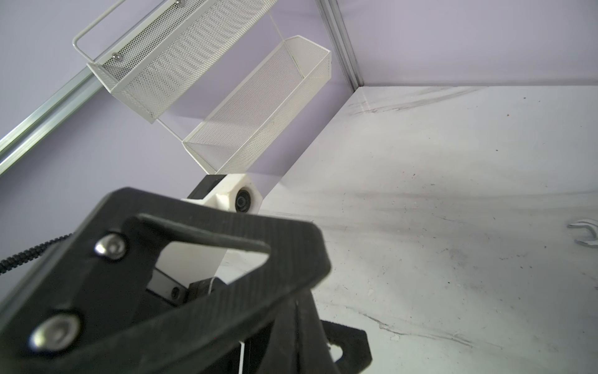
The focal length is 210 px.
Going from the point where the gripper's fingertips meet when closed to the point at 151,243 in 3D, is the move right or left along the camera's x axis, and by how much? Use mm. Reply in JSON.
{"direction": "left", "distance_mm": 49}

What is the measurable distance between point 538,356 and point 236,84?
0.578 metres

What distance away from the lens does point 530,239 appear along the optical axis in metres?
0.244

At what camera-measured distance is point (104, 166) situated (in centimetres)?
40.5

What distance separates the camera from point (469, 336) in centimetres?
22.6

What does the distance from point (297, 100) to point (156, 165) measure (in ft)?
1.073

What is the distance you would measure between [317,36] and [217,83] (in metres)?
0.301

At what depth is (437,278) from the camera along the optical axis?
27.0cm

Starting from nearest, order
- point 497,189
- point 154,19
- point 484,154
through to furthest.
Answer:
point 497,189, point 484,154, point 154,19

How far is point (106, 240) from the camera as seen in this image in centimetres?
6.2

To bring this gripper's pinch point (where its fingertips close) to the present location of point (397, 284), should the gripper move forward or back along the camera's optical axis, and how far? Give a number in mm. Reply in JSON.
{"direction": "forward", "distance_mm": 195}

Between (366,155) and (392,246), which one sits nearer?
(392,246)

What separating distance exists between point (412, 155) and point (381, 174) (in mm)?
65

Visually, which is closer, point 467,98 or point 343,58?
point 467,98

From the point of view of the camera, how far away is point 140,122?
1.352 feet

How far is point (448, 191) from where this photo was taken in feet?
1.059

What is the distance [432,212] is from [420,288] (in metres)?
0.109

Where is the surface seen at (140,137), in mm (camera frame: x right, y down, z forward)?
(-310, -81, 419)

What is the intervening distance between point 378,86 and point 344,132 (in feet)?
0.654

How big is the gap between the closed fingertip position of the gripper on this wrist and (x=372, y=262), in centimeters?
26.7

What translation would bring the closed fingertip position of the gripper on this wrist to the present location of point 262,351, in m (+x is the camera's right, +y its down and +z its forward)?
(-0.020, 0.052, 0.040)

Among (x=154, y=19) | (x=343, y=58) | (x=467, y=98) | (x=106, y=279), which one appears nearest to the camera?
(x=106, y=279)

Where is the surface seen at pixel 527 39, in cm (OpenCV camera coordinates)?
(37.5, -21.3, 33.8)

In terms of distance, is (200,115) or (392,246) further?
(200,115)

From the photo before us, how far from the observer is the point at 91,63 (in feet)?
1.053

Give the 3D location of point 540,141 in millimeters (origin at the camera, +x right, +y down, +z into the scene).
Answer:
(346, -51, 295)

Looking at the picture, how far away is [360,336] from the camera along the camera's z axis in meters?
0.120
